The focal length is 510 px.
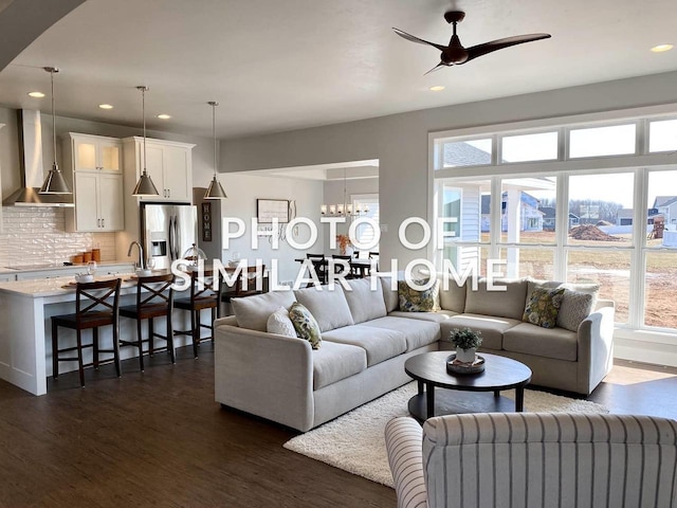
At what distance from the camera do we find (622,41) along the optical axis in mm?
4121

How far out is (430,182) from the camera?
21.9ft

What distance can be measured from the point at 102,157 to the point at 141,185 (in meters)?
1.88

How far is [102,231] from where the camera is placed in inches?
289

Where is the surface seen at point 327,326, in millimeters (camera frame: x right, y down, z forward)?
(-102, 668, 4656)

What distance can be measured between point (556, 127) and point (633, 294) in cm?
203

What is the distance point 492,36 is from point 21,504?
440 cm

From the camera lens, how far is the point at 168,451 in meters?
3.31

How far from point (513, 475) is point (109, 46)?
429cm

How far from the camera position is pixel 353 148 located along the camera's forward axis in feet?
24.2

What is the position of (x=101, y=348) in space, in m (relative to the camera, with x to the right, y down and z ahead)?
(-2.50, 1.00, 5.32)

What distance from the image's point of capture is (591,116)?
545cm

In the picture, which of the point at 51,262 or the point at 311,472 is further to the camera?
the point at 51,262

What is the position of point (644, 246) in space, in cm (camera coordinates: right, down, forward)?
(328, -9, 541)

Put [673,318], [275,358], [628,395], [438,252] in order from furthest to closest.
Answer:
[438,252] > [673,318] > [628,395] > [275,358]

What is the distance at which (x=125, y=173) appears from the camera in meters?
7.49

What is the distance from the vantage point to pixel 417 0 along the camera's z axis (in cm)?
329

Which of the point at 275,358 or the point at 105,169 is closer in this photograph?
the point at 275,358

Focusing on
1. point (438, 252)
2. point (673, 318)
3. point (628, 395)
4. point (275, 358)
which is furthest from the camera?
point (438, 252)

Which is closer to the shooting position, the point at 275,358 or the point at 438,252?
the point at 275,358

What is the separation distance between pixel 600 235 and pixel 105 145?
262 inches

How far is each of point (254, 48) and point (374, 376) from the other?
9.57 feet

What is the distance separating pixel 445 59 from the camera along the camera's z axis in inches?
140
